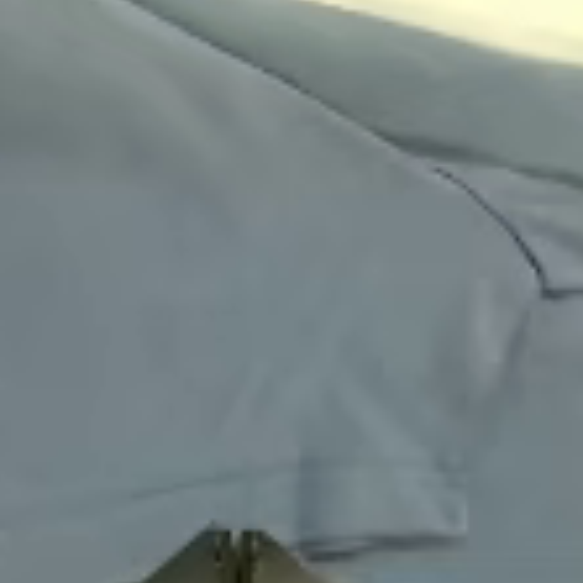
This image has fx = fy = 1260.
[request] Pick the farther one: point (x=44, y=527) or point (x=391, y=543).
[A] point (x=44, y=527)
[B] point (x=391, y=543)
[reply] B
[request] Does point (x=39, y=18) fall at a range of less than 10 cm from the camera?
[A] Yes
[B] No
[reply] B
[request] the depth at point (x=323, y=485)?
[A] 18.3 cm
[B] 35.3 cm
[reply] B
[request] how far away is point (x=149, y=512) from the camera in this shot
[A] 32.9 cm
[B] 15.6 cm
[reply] A
